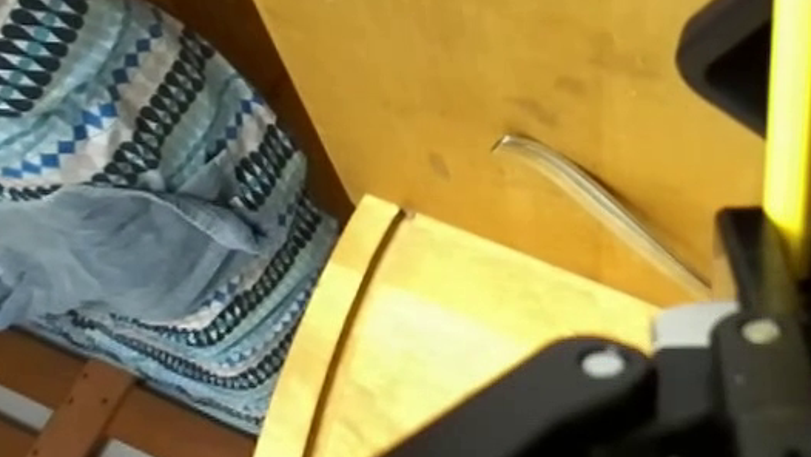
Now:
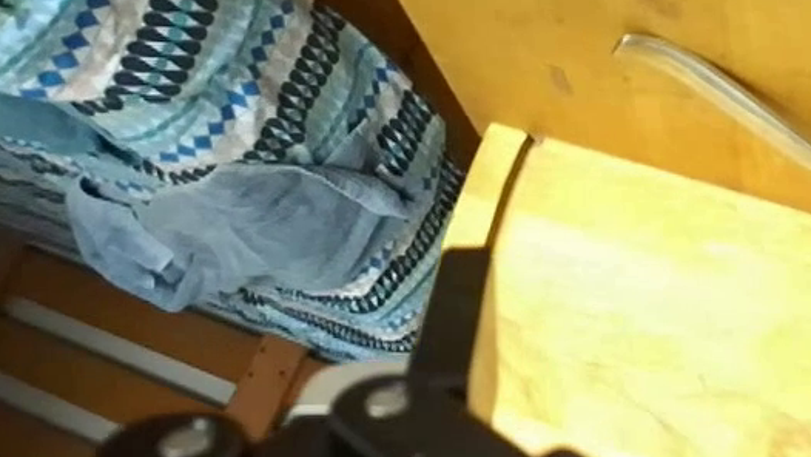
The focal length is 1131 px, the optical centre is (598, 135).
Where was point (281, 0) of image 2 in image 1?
[150, 24]
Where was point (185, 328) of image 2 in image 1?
[6, 347]
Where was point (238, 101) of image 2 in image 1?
[93, 122]
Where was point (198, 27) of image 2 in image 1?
[59, 43]
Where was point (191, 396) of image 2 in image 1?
[4, 419]
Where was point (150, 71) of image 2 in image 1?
[2, 84]
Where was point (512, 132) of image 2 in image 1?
[385, 205]
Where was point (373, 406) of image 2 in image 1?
on the gripper
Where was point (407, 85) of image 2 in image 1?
[272, 119]
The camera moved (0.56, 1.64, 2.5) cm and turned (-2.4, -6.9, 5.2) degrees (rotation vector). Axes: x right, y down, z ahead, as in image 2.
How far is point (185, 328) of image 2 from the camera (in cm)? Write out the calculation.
Match in image 1: (6, 347)
Lens distortion: small
Without the rotation = (6, 347) rotated by (2.4, 6.9, -5.2) degrees = (191, 332)
Disparity in x = 191 − 185 = 6 px, too small to triangulate
Depth ≈ 301.3 cm
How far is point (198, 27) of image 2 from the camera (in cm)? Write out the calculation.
Match in image 1: (59, 43)
Lens distortion: small
Without the rotation = (59, 43) rotated by (2.4, 6.9, -5.2) degrees = (208, 42)
Disparity in y = 42 − 27 = 15 px
Pixels from centre = 42 − 135 = -93 px
Depth = (focal length × move down − pixels from centre × move ahead) ÷ disparity = (1131 × 1.64 − (-93) × 2.5) ÷ 15 = (1854.84 − (-232.5)) ÷ 15 = 2087.34 ÷ 15 = 139.2 cm
